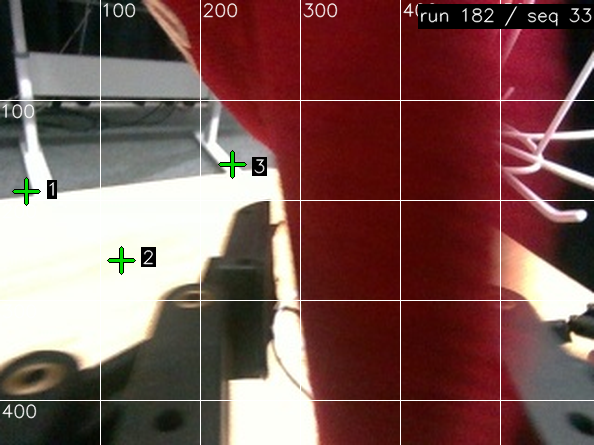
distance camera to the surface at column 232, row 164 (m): 1.78
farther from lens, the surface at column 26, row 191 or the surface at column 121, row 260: surface at column 26, row 191
